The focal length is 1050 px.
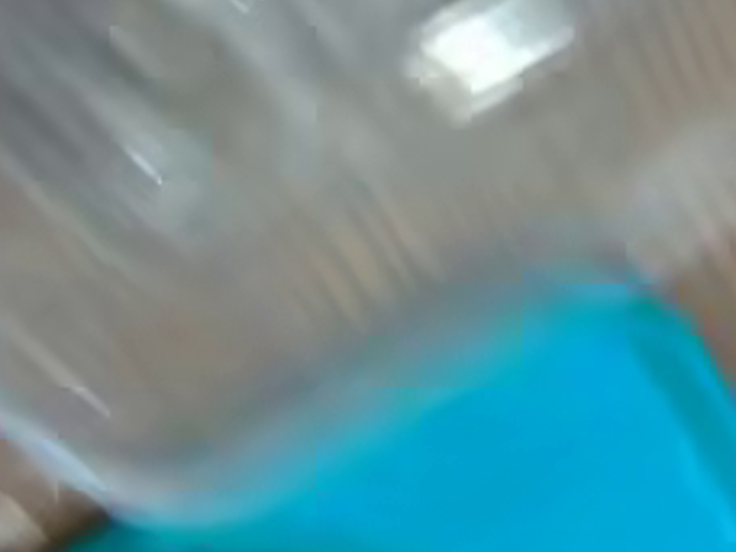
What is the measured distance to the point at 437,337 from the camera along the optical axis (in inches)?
10.79

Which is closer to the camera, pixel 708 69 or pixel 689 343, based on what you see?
pixel 708 69

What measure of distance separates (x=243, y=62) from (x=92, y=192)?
44 millimetres

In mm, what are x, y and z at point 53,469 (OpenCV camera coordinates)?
(-73, 48, 276)

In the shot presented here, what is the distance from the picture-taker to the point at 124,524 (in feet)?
0.931

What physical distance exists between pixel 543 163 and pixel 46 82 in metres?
0.110

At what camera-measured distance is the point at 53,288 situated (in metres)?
0.260

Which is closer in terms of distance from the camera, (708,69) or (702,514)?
(708,69)

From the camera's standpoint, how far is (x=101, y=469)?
278mm

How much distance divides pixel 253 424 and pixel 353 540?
1.78 inches

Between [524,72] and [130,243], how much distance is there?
0.322ft

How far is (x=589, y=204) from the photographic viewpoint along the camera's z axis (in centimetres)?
26.6

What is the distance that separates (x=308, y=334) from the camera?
270mm

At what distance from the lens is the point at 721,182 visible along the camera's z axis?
0.267 meters

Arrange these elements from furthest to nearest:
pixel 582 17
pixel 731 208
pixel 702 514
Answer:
pixel 702 514 > pixel 731 208 > pixel 582 17

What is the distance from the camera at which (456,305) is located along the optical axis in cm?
27.1

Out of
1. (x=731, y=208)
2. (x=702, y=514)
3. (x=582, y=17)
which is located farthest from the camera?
(x=702, y=514)

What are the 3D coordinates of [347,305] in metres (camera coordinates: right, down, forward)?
(-0.004, 0.007, 0.268)

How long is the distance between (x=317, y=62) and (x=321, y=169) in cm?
2.4

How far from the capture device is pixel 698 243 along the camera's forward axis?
273mm

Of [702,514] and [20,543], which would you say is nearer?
[20,543]

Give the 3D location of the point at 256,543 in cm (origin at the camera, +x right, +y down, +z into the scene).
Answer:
(-2.8, 7.2, 29.0)

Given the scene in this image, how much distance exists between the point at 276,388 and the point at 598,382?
8.5 cm
